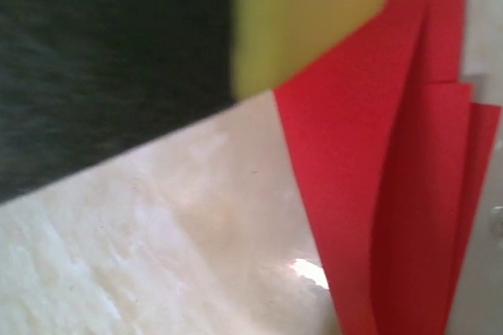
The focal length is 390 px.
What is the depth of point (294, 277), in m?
0.102
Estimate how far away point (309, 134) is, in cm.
8.9
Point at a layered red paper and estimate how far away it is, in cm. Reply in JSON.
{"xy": [390, 141], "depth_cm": 8.0}
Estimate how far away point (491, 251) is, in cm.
7.5
